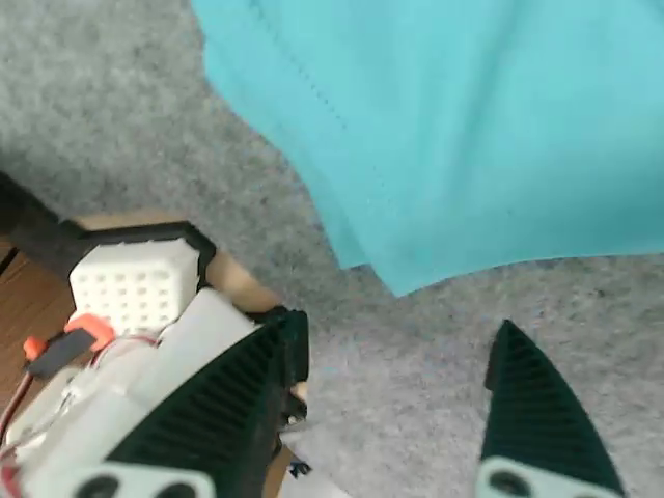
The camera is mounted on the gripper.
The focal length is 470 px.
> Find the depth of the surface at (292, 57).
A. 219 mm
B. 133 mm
B. 133 mm
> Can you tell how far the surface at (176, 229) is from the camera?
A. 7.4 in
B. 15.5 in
A. 7.4 in
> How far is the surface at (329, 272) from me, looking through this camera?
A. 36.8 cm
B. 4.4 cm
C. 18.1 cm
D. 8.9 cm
C. 18.1 cm
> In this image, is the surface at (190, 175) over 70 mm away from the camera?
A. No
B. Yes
B. Yes
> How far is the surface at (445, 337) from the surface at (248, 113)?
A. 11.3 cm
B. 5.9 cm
A. 11.3 cm
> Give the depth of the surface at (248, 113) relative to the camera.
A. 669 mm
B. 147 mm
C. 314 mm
B. 147 mm
